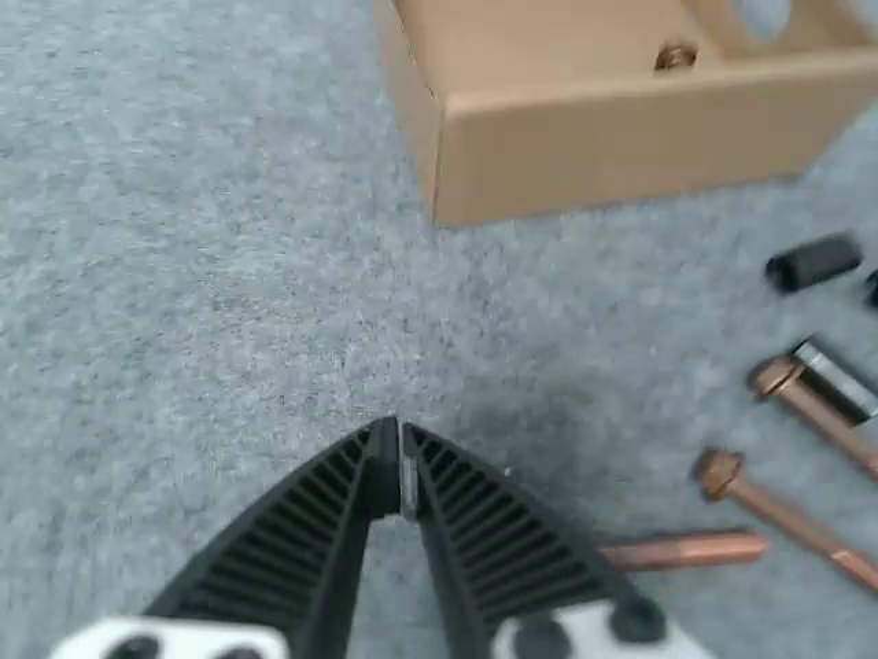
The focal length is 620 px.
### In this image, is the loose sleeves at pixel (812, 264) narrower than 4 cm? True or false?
true

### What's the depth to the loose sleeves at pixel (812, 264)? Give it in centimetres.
25

